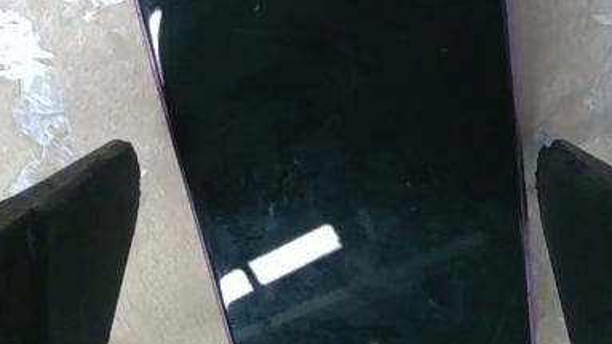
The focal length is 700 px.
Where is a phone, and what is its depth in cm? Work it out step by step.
Location: (334, 88)
Endpoints: (176, 154), (518, 124)
Span in the image = sqrt((518 - 176)**2 + (154 - 124)**2) = 343 px
Real span ~ 7.0 cm
Distance = focal length * real span / span in the image = 700 * 7.0 / 343 = 14.3 cm
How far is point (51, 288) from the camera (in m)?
0.10
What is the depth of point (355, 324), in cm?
15.8
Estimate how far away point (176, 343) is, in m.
0.19
